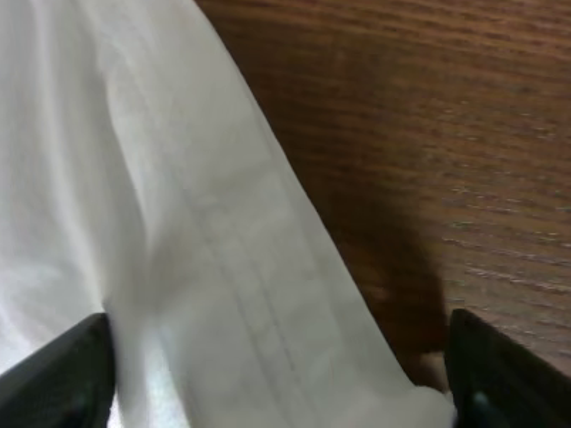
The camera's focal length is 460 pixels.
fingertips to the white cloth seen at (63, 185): 2.2 inches.
